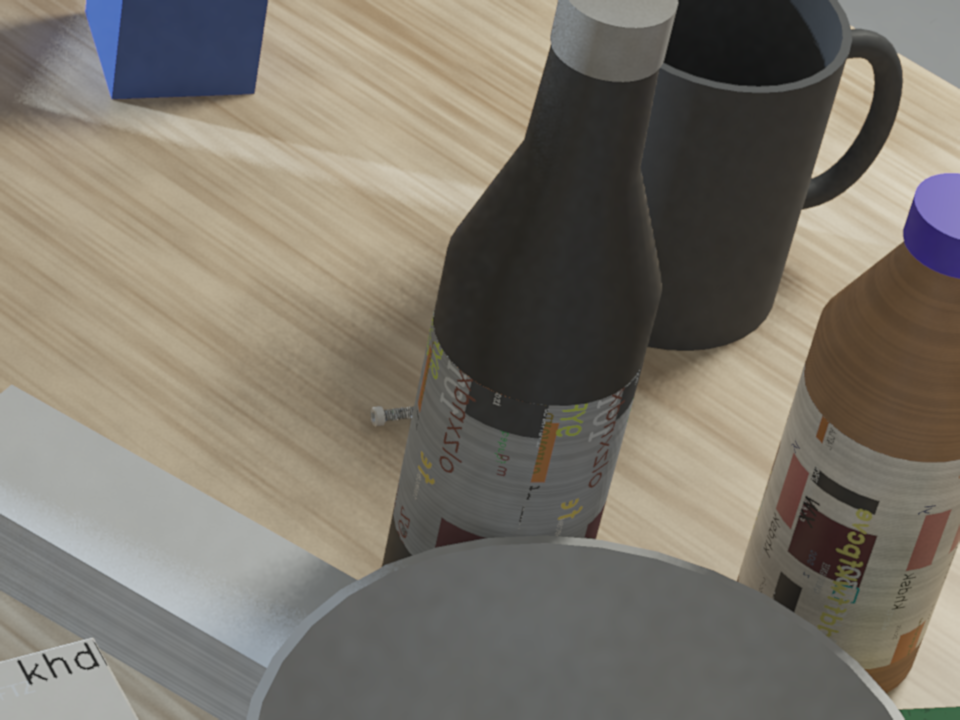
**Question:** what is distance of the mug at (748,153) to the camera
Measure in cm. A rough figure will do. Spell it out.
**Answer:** One hundred centimetres

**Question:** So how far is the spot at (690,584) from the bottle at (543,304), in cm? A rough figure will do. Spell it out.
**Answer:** Ten centimetres

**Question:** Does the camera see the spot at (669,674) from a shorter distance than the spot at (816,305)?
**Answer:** Yes

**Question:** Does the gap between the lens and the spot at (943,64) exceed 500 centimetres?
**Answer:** No

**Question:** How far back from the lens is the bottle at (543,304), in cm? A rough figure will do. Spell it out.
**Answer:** Eighty-three centimetres

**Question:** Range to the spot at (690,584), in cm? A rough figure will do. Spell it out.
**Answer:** Eighty-nine centimetres

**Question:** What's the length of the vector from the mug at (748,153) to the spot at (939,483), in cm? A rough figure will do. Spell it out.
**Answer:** Sixteen centimetres

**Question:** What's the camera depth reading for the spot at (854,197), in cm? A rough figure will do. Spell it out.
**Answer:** One hundred fourteen centimetres

